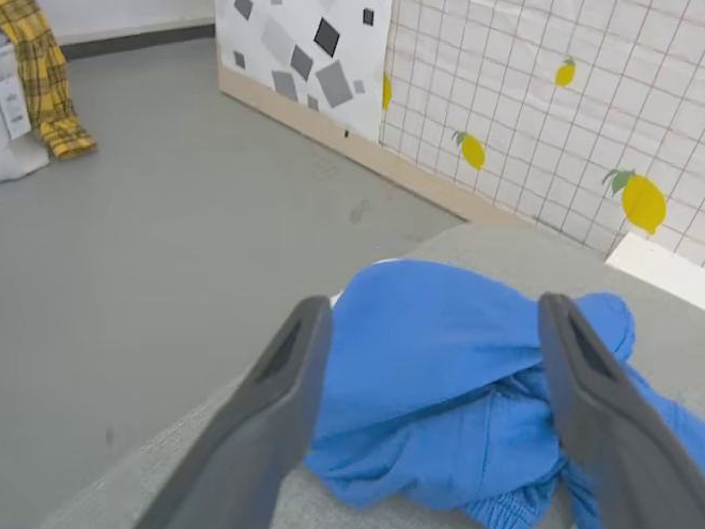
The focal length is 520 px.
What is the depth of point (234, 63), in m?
1.36
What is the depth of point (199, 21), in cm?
176.1
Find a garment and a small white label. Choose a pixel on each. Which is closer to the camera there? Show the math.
Garment: pixel (435, 435), depth ≈ 23.1 cm
Small white label: pixel (8, 87), depth ≈ 94.6 cm
Depths: 23.1 < 94.6
Closer to the camera: garment
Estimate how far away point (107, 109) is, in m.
1.34
